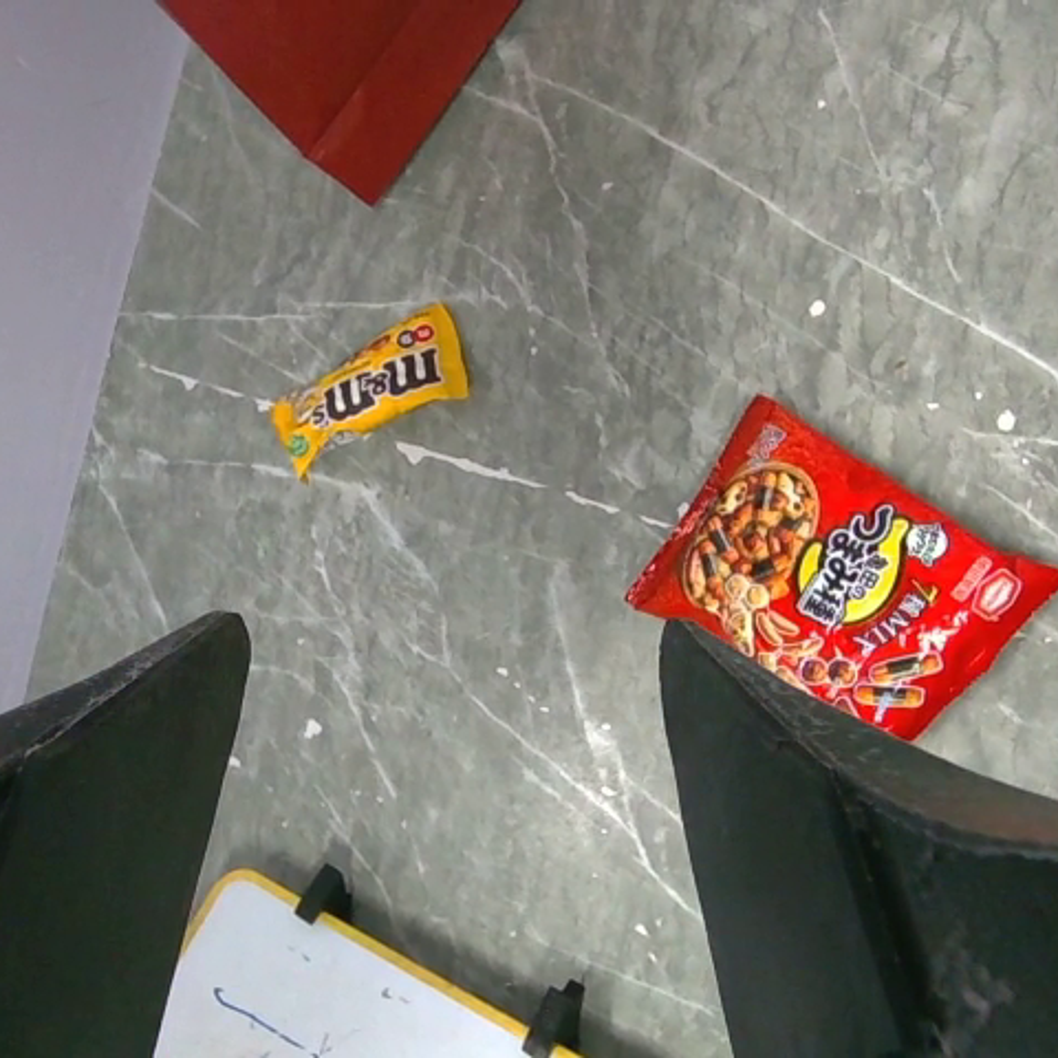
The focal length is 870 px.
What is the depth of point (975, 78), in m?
0.37
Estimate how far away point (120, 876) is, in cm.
10.0
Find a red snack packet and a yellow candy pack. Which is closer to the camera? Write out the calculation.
Red snack packet: at (803, 556), depth ≈ 36.6 cm
Yellow candy pack: at (411, 369), depth ≈ 47.8 cm
Comparison: 36.6 < 47.8
Answer: red snack packet
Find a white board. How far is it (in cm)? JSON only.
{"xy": [270, 986], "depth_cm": 46.5}
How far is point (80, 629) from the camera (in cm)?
63.1
